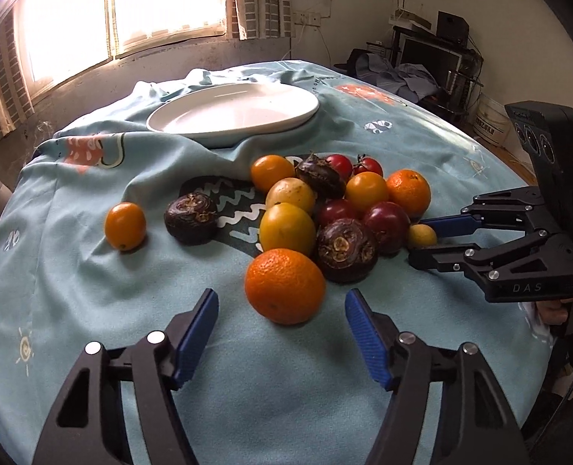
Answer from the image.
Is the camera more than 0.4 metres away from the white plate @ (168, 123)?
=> No.
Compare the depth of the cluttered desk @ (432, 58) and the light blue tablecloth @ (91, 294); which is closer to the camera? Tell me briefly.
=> Should be the light blue tablecloth.
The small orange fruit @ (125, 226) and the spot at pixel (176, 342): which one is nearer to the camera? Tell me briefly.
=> Should be the spot at pixel (176, 342).
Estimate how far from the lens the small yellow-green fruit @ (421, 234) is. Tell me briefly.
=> Somewhere near 0.158 metres.
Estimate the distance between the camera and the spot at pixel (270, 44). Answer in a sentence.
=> The depth is 0.939 metres.
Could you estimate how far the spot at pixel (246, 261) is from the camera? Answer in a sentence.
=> I'd estimate 0.159 metres.
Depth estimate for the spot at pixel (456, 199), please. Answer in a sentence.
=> It's about 0.203 metres away.
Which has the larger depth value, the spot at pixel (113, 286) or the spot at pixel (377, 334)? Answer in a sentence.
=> The more distant is the spot at pixel (113, 286).
